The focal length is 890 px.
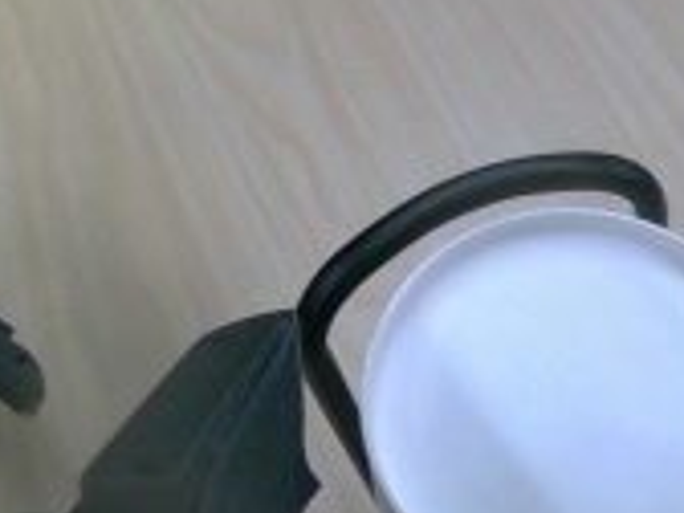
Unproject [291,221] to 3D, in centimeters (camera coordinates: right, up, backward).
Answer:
(-1.6, 1.1, -30.7)

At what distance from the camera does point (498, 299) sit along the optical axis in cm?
12.3

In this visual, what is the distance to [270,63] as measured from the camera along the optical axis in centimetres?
34.7

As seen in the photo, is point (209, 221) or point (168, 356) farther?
point (209, 221)

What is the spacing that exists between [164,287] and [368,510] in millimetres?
104

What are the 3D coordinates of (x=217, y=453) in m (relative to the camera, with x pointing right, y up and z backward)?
(-0.010, -0.017, -0.076)

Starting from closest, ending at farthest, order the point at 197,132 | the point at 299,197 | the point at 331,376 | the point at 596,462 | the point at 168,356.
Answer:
the point at 596,462, the point at 331,376, the point at 168,356, the point at 299,197, the point at 197,132

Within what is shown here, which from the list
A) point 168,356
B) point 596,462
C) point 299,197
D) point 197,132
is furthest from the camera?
point 197,132

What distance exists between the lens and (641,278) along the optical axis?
12.0 cm

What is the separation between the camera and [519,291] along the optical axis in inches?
4.84

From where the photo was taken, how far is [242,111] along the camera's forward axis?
33.7cm

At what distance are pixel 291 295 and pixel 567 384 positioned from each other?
0.599 feet

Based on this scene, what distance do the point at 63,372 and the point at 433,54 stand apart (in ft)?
0.557

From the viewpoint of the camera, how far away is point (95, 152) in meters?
0.340

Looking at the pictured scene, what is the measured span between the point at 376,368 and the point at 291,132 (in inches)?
8.49

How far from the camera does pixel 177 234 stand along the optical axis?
31.4 cm

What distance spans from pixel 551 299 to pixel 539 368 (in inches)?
0.42

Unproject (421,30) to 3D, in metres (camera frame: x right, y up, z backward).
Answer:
(0.031, 0.085, -0.342)

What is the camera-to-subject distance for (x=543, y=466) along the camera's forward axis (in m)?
0.110

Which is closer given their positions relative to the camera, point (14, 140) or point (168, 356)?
point (168, 356)

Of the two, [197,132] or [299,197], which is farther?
[197,132]

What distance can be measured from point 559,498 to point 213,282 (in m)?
0.205

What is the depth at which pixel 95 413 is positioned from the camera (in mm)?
284
